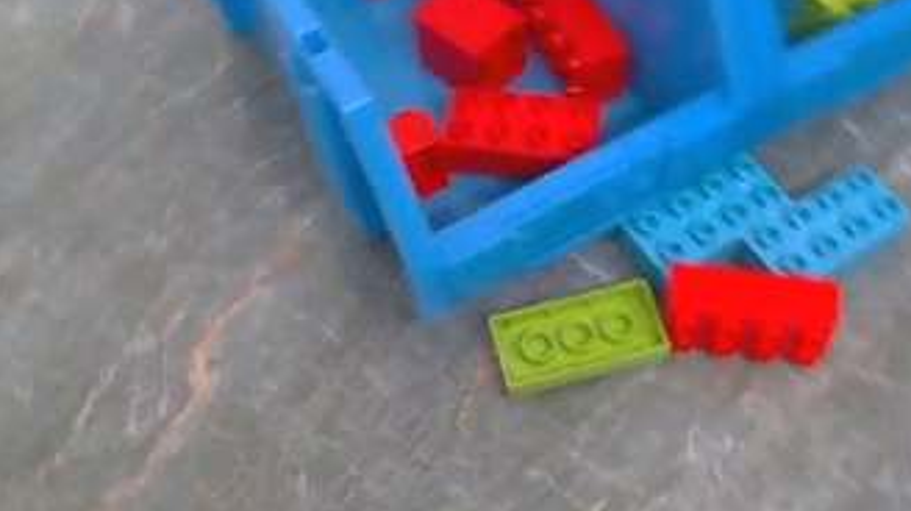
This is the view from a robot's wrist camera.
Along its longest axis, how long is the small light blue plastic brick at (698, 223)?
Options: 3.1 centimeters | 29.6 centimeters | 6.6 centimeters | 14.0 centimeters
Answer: 6.6 centimeters
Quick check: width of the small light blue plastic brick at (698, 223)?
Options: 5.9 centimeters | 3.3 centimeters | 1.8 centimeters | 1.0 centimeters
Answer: 3.3 centimeters
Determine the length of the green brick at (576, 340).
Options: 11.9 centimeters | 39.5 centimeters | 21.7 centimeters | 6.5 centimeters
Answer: 6.5 centimeters
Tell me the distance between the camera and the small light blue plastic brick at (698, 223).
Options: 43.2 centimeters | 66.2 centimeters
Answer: 43.2 centimeters
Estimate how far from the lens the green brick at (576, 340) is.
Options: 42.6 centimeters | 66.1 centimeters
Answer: 42.6 centimeters
